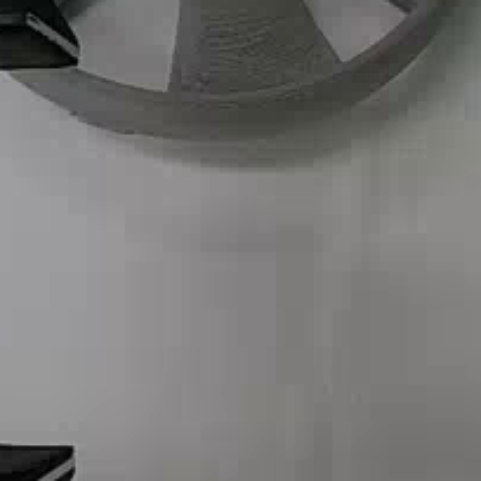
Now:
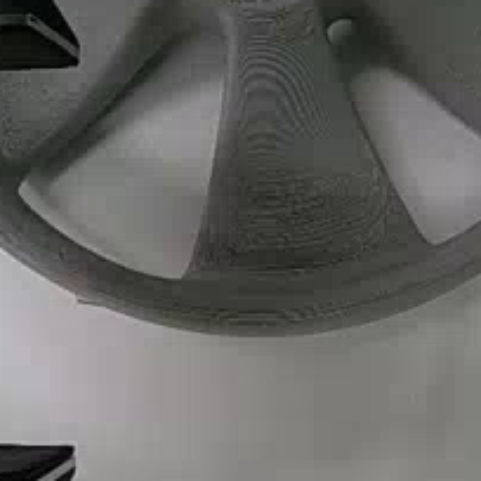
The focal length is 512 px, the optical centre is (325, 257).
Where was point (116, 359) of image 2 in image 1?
[110, 179]
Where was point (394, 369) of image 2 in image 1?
[332, 174]
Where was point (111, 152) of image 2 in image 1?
[93, 16]
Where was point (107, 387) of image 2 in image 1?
[104, 202]
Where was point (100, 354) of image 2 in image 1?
[96, 176]
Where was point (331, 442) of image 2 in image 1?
[287, 232]
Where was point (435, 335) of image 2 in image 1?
[360, 148]
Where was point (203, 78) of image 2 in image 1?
out of view
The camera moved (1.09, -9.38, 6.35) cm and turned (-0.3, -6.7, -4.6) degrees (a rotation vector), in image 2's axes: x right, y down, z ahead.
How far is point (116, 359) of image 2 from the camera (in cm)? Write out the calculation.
In image 1: (110, 179)
Lens distortion: small
Corrected for the turn = (110, 179) rotated by (0.3, 6.7, 4.6) degrees = (184, 165)
Disparity in y = 165 - 359 = -194 px
Pixels from centre = 165 - 257 = -92 px
Depth = (focal length · move down - pixels from centre · move ahead) / disparity = (512 · (-9.38) - (-92) · 6.35) / (-194) = (-4802.56 - (-584.2)) / (-194) = -4218.36 / (-194) = 21.7 cm
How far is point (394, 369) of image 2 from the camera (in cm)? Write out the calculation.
In image 1: (332, 174)
Lens distortion: small
Corrected for the turn = (332, 174) rotated by (0.3, 6.7, 4.6) degrees = (399, 174)
Disparity in y = 174 - 369 = -195 px
Pixels from centre = 174 - 257 = -83 px
Depth = (focal length · move down - pixels from centre · move ahead) / disparity = (512 · (-9.38) - (-83) · 6.35) / (-195) = (-4802.56 - (-527.05)) / (-195) = -4275.51 / (-195) = 21.9 cm
